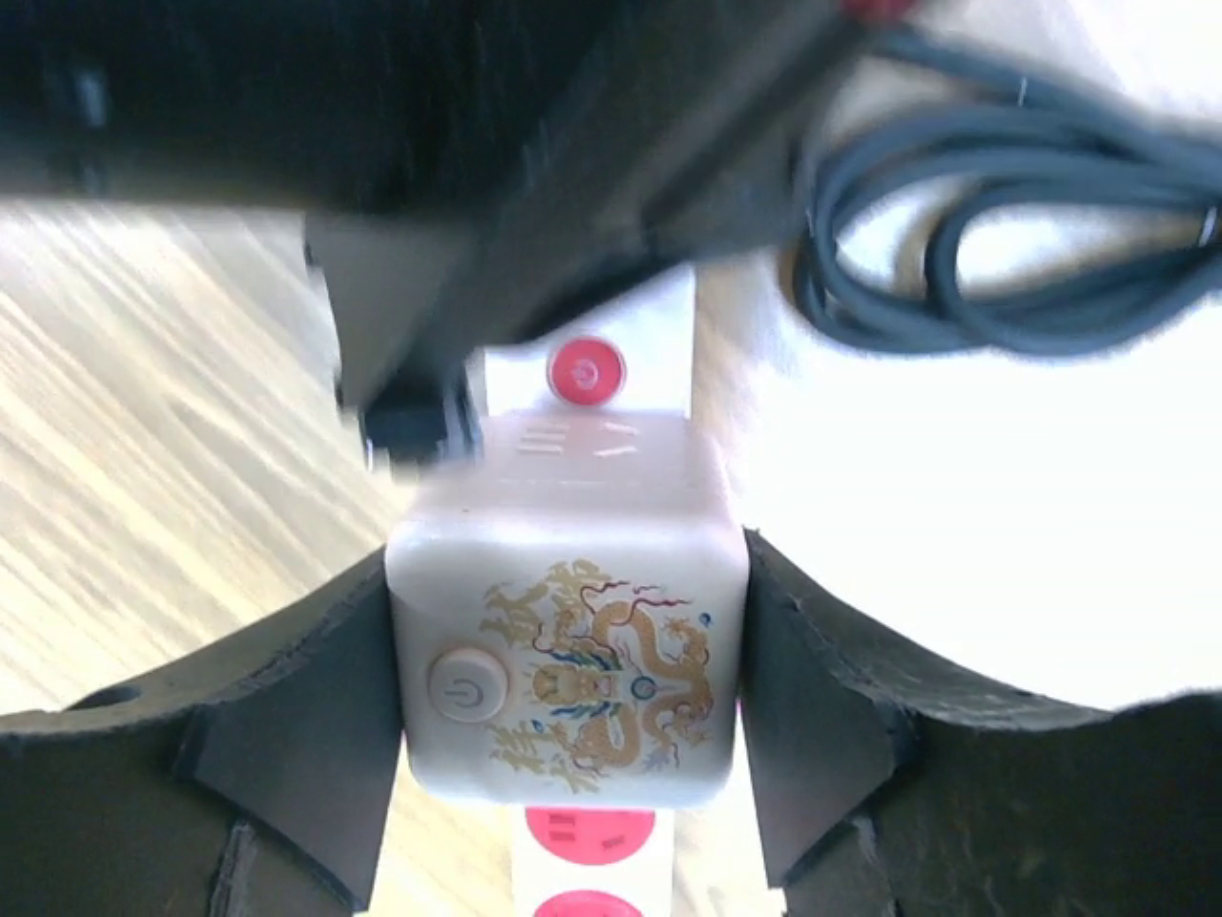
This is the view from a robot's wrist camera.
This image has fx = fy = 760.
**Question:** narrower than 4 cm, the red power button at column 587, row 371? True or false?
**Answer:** True

